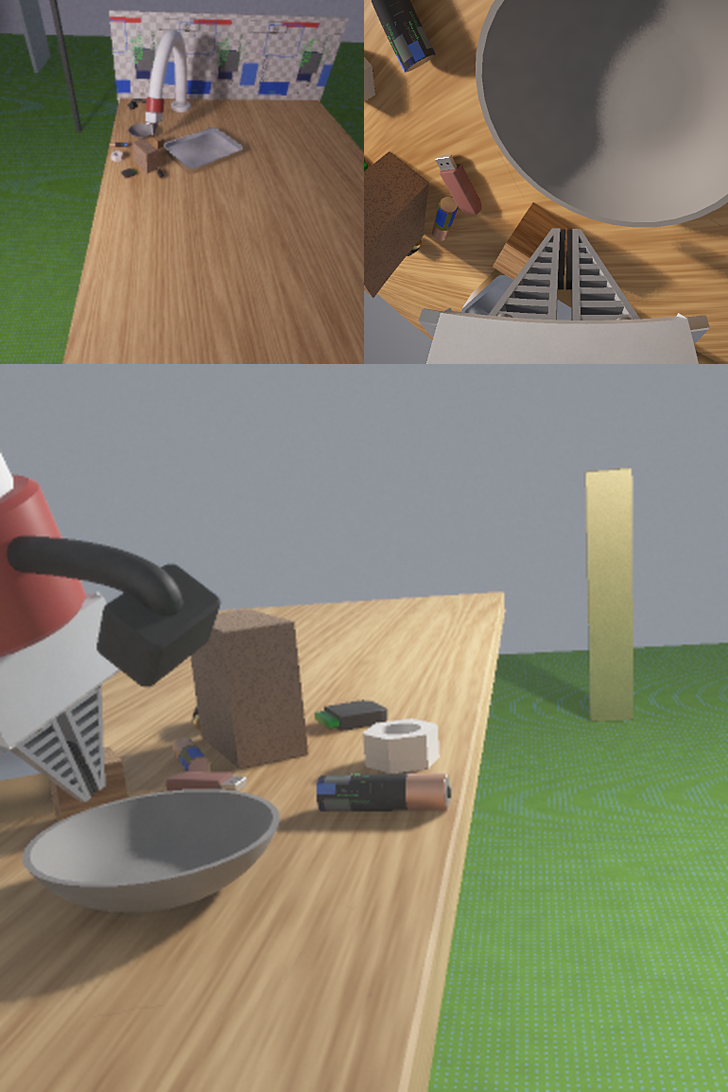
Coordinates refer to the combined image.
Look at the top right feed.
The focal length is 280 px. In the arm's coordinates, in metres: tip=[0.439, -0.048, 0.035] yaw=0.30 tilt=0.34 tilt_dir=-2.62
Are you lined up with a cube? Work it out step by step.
Cube: pixel (528, 240)
Where the gripper would land: (585, 195)
Offset right in the image ~ -0.023 m
Offset up in the image ~ -0.019 m
Image right, in the arm's axes = (cos(yaw), sin(yaw)) = (cos(0.30), sin(0.30)) = (0.955, 0.296)
Image up, in the arm's axes = (-sin(yaw), cos(yaw)) = (-0.296, 0.955)
Move = offset right * image right + offset up * image up = -0.023 * (0.955, 0.296) + (-0.019) * (-0.296, 0.955) = (-0.016, -0.025) m
Target = tip + move = (0.439, -0.048) + (-0.016, -0.025) = (0.423, -0.073) m
Distance to move = sqrt((-0.016)**2 + (-0.025)**2) = 0.030 m
Lined up (within 0.02 m)? 0.030 >= 0.02, so no
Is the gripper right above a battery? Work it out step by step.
Battery: pixel (444, 217)
Where the gripper would land: (585, 195)
Offset right in the image ~ -0.097 m
Offset up in the image ~ -0.041 m
Image right, in the arm's axes = (cos(yaw), sin(yaw)) = (cos(0.30), sin(0.30)) = (0.955, 0.296)
Image up, in the arm's axes = (-sin(yaw), cos(yaw)) = (-0.296, 0.955)
Move = offset right * image right + offset up * image up = -0.097 * (0.955, 0.296) + (-0.041) * (-0.296, 0.955) = (-0.080, -0.068) m
Target = tip + move = (0.439, -0.048) + (-0.080, -0.068) = (0.359, -0.116) m
Distance to move = sqrt((-0.080)**2 + (-0.068)**2) = 0.105 m
Lined up (within 0.02 m)? 0.105 >= 0.02, so no
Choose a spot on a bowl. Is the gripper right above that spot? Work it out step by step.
Bowl: pixel (632, 91)
Where the gripper would land: (585, 195)
Offset right in the image ~ 0.017 m
Offset up in the image ~ 0.061 m
Image right, in the arm's axes = (cos(yaw), sin(yaw)) = (cos(0.30), sin(0.30)) = (0.955, 0.296)
Image up, in the arm's axes = (-sin(yaw), cos(yaw)) = (-0.296, 0.955)
Move = offset right * image right + offset up * image up = 0.017 * (0.955, 0.296) + 0.061 * (-0.296, 0.955) = (-0.002, 0.063) m
Target = tip + move = (0.439, -0.048) + (-0.002, 0.063) = (0.437, 0.015) m
Distance to move = sqrt((-0.002)**2 + 0.063**2) = 0.063 m
Lined up (within 0.02 m)? 0.063 >= 0.02, so no
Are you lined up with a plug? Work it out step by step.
Plug: pixel (458, 184)
Where the gripper would land: (585, 195)
Offset right in the image ~ -0.078 m
Offset up in the image ~ -0.008 m, after correcting for the viewing angle (in raw pixels, the point is above the landing spot)
Image right, in the arm's axes = (cos(yaw), sin(yaw)) = (cos(0.30), sin(0.30)) = (0.955, 0.296)
Image up, in the arm's axes = (-sin(yaw), cos(yaw)) = (-0.296, 0.955)
Move = offset right * image right + offset up * image up = -0.078 * (0.955, 0.296) + (-0.008) * (-0.296, 0.955) = (-0.072, -0.031) m
Target = tip + move = (0.439, -0.048) + (-0.072, -0.031) = (0.367, -0.079) m
Distance to move = sqrt((-0.072)**2 + (-0.031)**2) = 0.078 m
Lined up (within 0.02 m)? 0.078 >= 0.02, so no
